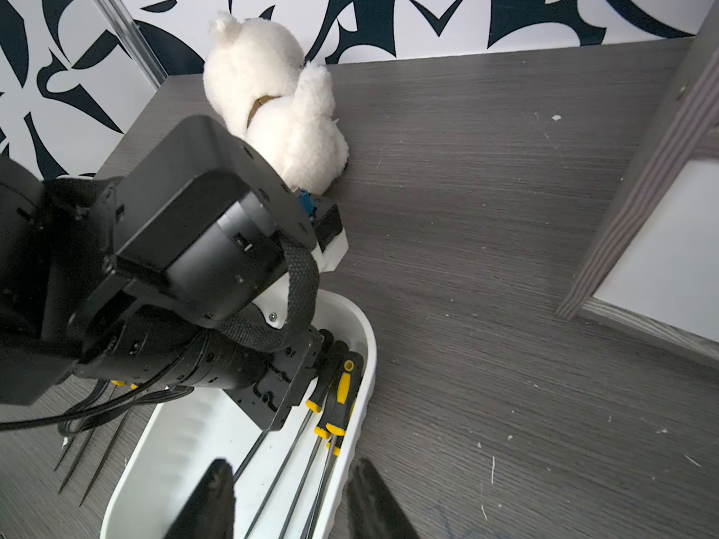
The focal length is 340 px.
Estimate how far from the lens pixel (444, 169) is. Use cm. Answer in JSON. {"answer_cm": 40.2}
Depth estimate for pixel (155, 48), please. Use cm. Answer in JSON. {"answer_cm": 68.2}
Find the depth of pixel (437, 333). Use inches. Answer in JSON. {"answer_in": 12.3}
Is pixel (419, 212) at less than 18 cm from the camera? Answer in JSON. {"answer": false}
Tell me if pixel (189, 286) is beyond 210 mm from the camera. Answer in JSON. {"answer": false}
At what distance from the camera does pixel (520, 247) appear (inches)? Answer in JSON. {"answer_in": 13.2}
